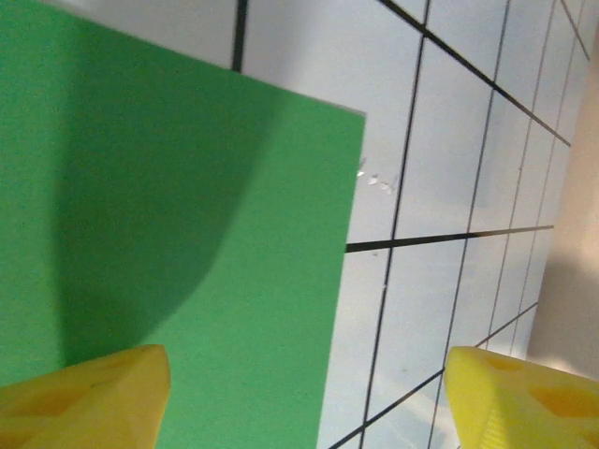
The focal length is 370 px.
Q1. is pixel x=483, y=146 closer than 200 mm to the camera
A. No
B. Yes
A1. A

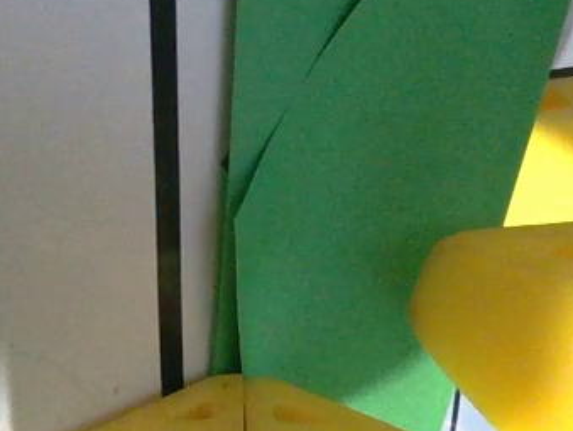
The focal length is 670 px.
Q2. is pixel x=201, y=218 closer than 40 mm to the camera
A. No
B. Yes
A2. A

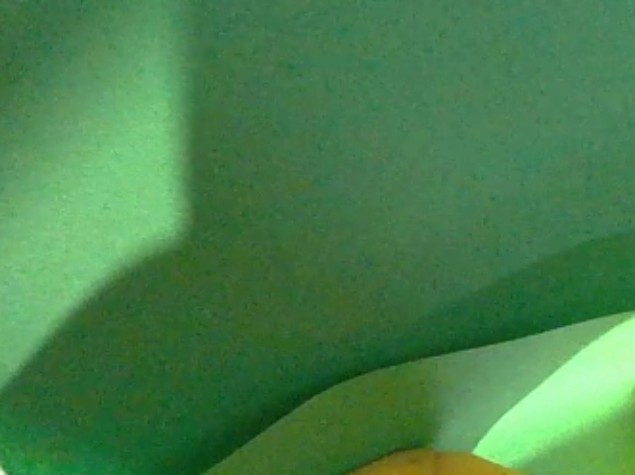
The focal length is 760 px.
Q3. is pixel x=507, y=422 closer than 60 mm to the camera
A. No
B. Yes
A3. A

